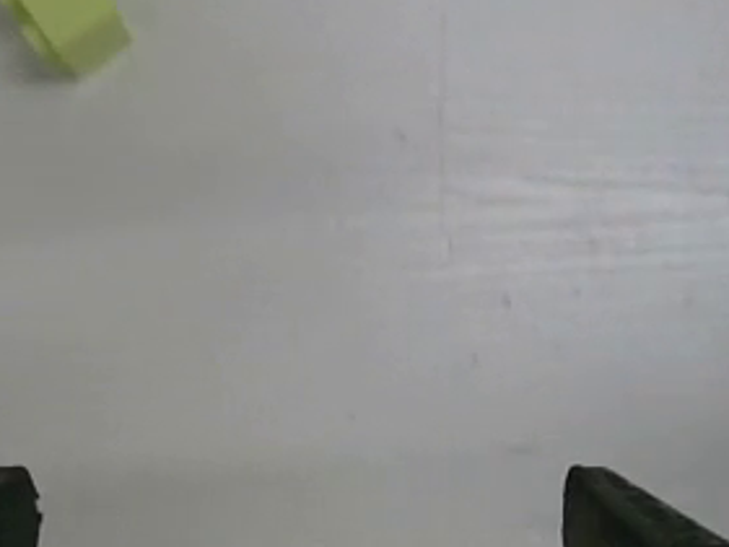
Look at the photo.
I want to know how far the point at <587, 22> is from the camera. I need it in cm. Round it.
31
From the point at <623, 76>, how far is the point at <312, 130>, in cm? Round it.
9
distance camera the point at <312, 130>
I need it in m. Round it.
0.30
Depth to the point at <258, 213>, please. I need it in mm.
296
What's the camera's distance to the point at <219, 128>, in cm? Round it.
30
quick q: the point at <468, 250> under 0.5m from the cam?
Yes
